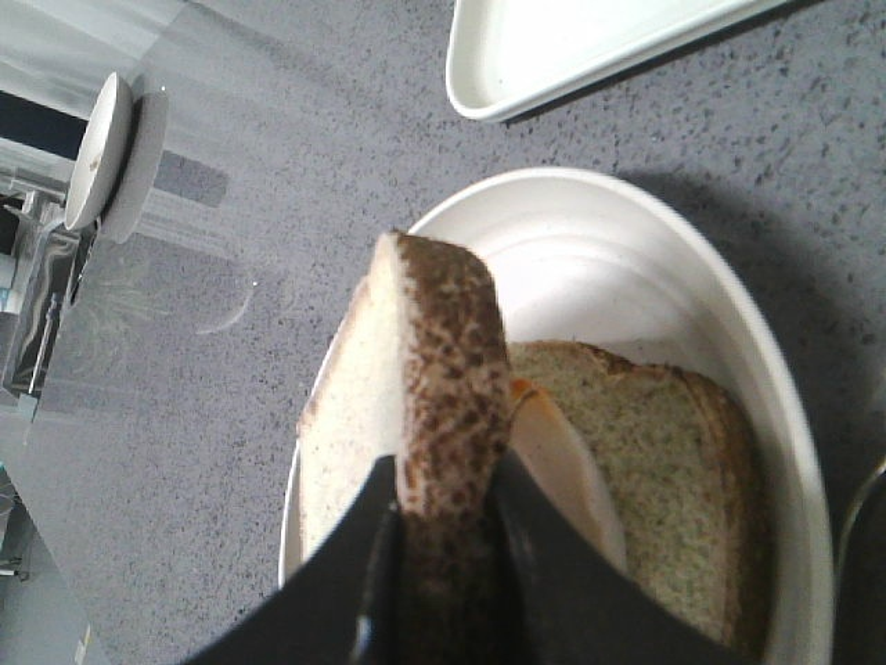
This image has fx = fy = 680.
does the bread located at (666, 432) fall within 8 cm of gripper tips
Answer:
Yes
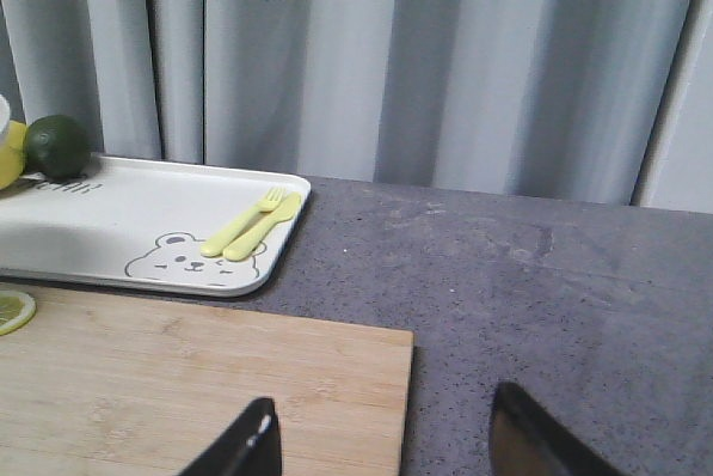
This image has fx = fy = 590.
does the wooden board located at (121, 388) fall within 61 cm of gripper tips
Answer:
Yes
